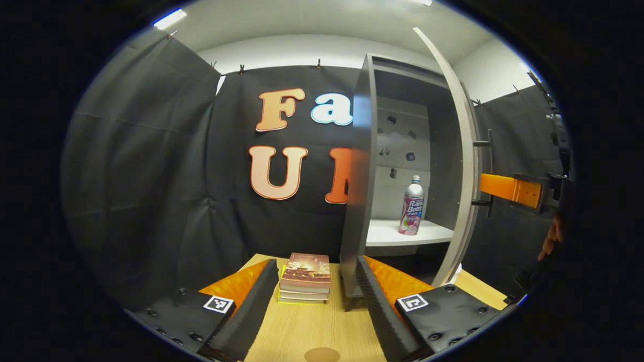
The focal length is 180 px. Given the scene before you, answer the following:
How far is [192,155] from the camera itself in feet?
2.627

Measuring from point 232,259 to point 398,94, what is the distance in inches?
53.10

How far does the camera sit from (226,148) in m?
0.907

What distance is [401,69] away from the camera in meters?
0.403

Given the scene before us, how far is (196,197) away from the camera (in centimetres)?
82.5

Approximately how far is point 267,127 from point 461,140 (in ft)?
3.107

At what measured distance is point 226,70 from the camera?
0.896 meters

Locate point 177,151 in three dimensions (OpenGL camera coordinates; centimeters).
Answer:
(-79.1, 18.8, -69.7)

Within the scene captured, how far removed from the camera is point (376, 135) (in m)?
0.395

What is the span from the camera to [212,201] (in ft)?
2.880

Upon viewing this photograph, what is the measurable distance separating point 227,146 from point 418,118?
1.041m

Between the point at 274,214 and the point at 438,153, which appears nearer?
the point at 438,153

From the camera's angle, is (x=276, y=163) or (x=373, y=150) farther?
(x=276, y=163)

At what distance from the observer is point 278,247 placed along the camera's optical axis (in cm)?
93.6

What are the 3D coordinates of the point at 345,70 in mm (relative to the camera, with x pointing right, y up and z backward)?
(153, 824, -917)

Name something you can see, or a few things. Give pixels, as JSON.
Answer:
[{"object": "wooden worktop", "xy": [316, 331]}]

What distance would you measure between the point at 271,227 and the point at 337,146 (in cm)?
63.5

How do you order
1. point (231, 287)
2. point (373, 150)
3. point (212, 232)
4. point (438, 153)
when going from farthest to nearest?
point (212, 232)
point (438, 153)
point (373, 150)
point (231, 287)
